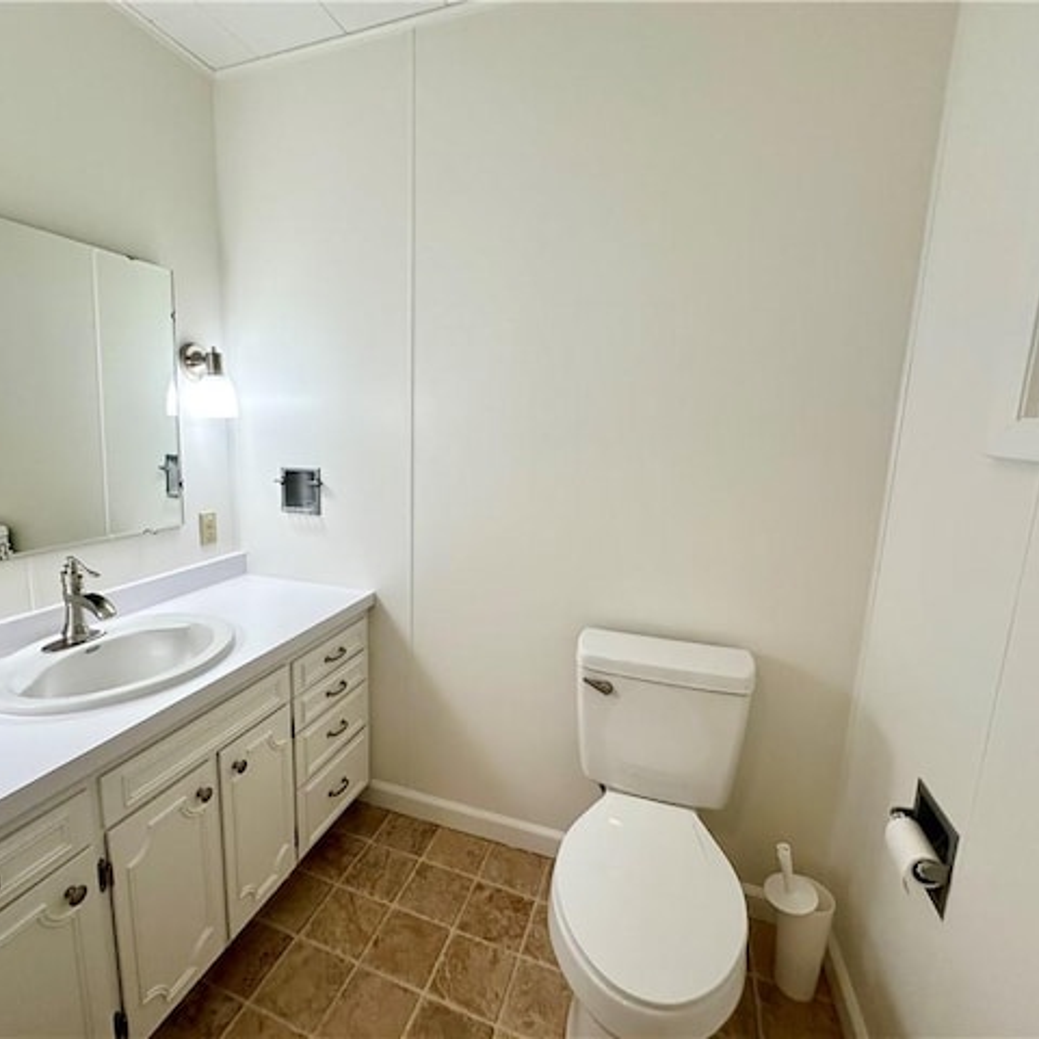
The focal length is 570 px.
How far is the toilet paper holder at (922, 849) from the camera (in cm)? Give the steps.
Edges: (917, 779), (940, 918)
Real span parallel to the image plane ≈ 24.6 cm
Span in pixels = sqrt((940 - 917)^2 + (918 - 779)^2) = 141 px
Distance = focal length * real span / span in pixels = 570 * 24.6 / 141 = 99.4 cm
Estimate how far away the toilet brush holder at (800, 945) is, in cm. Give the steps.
Edges: (794, 874), (807, 1002)
Real span parallel to the image plane ≈ 31.8 cm
Span in pixels = sqrt((807 - 794)^2 + (1002 - 874)^2) = 129 px
Distance = focal length * real span / span in pixels = 570 * 31.8 / 129 = 140.5 cm
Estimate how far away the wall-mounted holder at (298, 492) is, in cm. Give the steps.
Edges: (301, 467), (301, 514)
Real span parallel to the image plane ≈ 16.1 cm
Span in pixels = 514 - 467 = 47 px
Distance = focal length * real span / span in pixels = 570 * 16.1 / 47 = 195.3 cm
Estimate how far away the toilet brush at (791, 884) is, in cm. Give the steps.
Edges: (776, 845), (817, 908)
Real span parallel to the image plane ≈ 19.0 cm
Span in pixels = sqrt((817 - 776)^2 + (908 - 845)^2) = 75 px
Distance = focal length * real span / span in pixels = 570 * 19.0 / 75 = 144.4 cm
